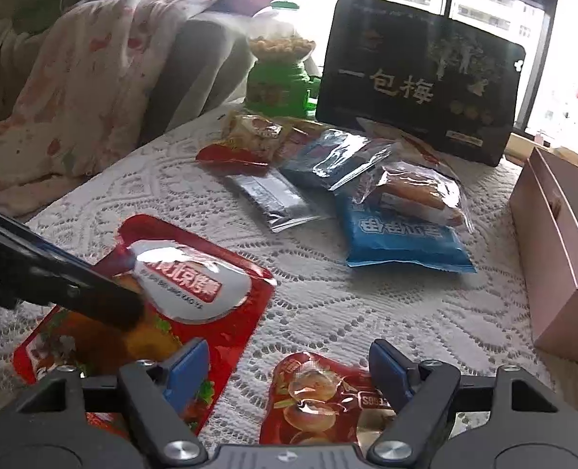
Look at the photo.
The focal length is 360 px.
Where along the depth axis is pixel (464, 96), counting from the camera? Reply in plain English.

In camera coordinates, pixel (464, 96) has a depth of 356 millimeters.

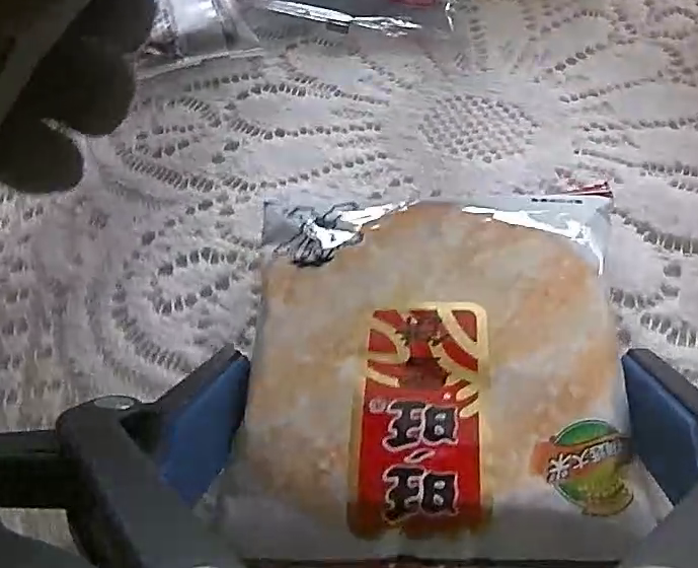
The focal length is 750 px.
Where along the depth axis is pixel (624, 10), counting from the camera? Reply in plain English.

In camera coordinates, pixel (624, 10) has a depth of 281 millimeters.

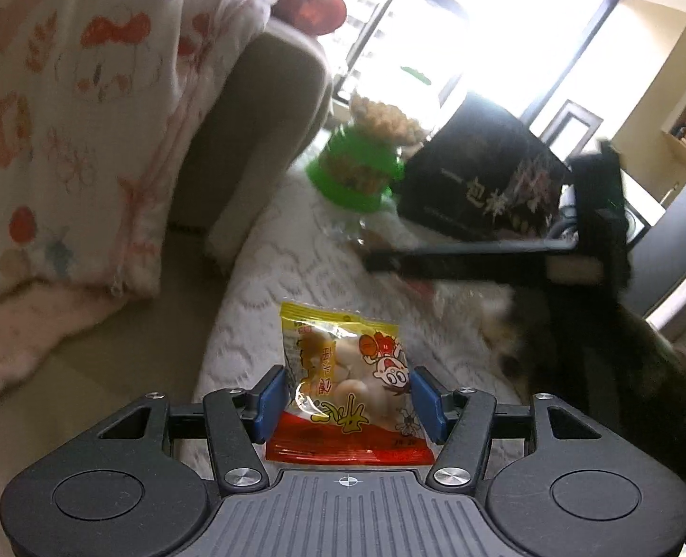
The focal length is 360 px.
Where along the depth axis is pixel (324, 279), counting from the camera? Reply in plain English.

In camera coordinates, pixel (324, 279) has a depth of 245 millimeters.

